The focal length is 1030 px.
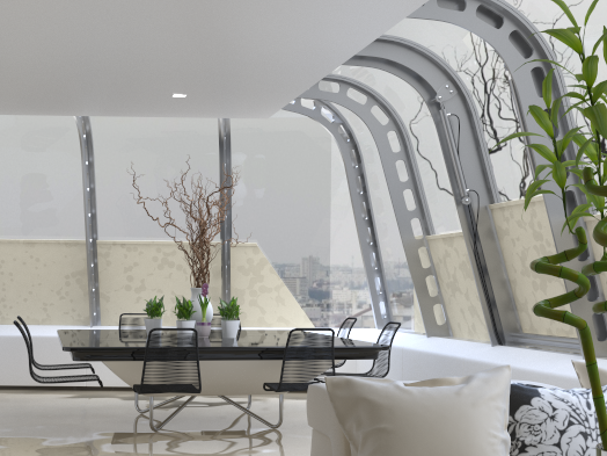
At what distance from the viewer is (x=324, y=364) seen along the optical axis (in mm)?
7471

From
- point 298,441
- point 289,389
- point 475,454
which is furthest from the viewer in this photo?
point 298,441

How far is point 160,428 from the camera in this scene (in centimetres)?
845

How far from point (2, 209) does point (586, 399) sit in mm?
9744

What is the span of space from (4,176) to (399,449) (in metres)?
9.63

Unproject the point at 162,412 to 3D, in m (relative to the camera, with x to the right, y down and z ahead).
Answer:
(-1.34, 1.76, 9.72)

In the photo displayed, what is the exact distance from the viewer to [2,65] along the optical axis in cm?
815

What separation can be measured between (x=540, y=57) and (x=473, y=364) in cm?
263

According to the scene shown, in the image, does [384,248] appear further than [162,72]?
Yes

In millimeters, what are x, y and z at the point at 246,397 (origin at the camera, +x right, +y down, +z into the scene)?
(-627, 1850, 11142)

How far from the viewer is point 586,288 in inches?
69.9

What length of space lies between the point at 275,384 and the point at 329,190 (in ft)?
14.4

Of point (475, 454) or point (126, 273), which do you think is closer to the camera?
point (475, 454)

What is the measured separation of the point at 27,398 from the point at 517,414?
8472mm

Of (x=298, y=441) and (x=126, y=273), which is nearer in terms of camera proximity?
(x=298, y=441)

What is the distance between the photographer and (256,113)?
33.3ft

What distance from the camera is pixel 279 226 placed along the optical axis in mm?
11958

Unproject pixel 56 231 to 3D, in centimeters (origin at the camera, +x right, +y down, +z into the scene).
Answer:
(-286, 5, 1197)

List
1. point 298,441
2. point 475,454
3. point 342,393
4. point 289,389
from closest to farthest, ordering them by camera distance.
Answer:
point 475,454, point 342,393, point 289,389, point 298,441

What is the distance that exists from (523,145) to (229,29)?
8.29 feet

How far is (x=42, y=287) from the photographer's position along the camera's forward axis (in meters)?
12.0

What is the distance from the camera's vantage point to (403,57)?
8575 millimetres

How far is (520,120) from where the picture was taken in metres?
7.33
